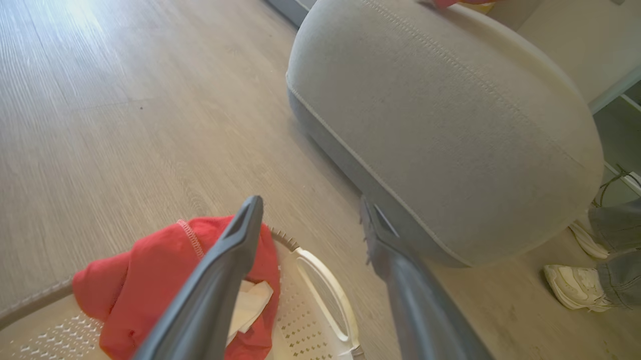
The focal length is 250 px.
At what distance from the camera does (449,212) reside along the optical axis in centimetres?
39.3

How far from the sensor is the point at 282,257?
29.0 cm

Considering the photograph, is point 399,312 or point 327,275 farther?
point 327,275

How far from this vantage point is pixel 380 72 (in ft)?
1.299

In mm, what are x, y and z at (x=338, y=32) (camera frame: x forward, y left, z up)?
(420, -36, 242)

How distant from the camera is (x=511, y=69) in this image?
329mm

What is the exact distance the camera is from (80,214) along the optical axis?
1.151ft

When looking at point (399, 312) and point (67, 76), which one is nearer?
point (399, 312)

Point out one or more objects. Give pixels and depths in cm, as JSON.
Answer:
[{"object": "grey seat", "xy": [440, 124], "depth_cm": 36.3}, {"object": "clothing", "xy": [150, 270], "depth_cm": 21.8}]

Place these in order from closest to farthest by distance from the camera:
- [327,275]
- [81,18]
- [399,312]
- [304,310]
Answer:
[399,312] → [327,275] → [304,310] → [81,18]

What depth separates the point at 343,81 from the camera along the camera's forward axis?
44.3 centimetres

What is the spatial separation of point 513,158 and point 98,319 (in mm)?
506

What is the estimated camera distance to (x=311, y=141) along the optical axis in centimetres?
63.9

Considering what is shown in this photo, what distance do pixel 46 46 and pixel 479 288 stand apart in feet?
3.710

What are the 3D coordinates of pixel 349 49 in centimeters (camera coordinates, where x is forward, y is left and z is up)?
(41.6, -5.4, 21.0)

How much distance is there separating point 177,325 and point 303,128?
1.849 feet

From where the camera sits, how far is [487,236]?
37.3cm

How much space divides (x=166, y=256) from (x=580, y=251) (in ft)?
4.212
